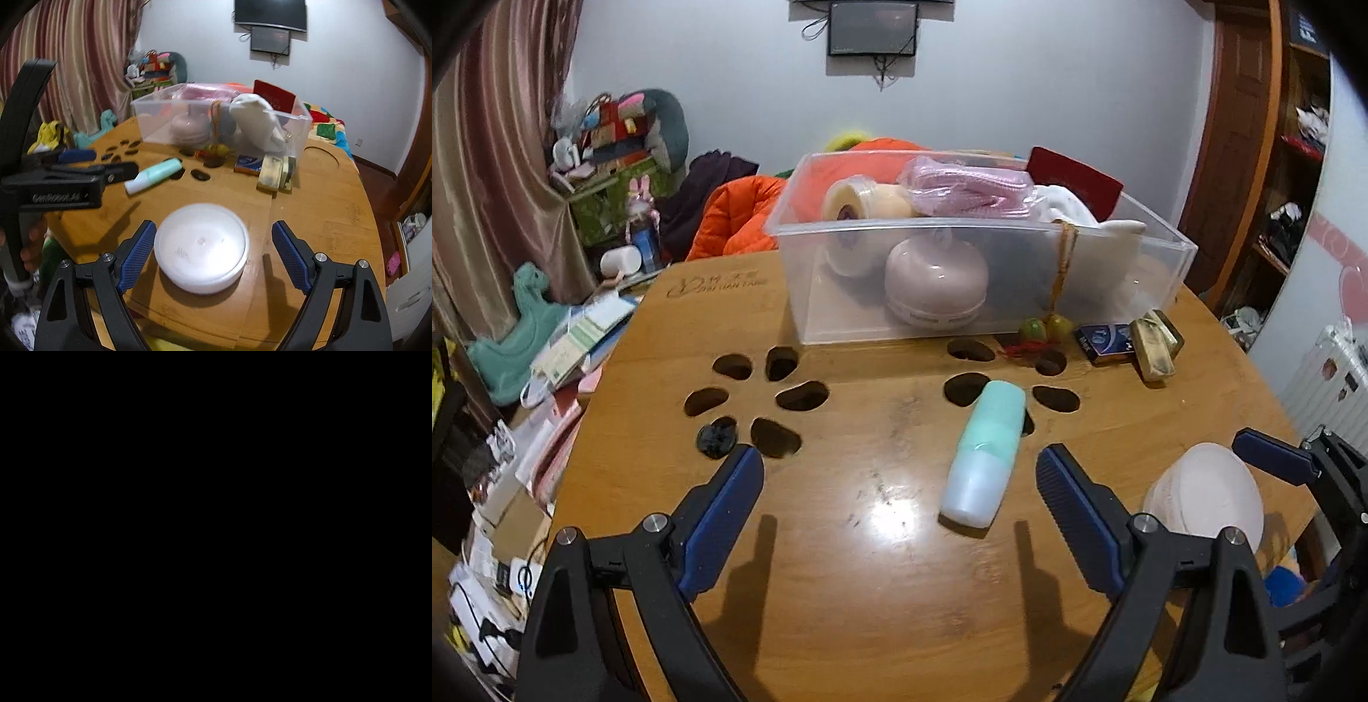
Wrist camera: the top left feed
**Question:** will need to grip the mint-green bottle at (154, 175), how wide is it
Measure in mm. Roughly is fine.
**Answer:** 22 mm

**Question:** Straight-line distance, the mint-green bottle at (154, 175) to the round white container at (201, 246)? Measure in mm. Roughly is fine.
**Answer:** 111 mm

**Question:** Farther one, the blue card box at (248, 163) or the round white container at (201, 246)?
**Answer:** the blue card box

